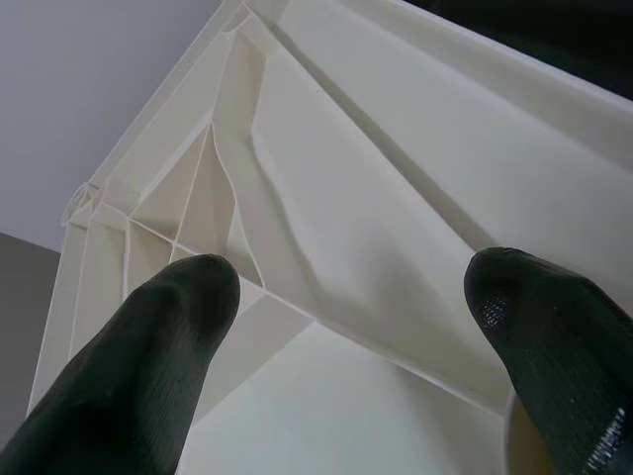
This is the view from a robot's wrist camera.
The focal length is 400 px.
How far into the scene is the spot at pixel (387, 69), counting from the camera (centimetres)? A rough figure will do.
17 cm

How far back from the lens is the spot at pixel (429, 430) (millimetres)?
113 mm

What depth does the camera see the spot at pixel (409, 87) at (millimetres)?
161 mm

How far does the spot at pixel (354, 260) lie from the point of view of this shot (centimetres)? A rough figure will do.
15 cm

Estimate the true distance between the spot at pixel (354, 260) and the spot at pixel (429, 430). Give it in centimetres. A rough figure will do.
6 cm

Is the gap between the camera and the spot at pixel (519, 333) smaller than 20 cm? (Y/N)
Y

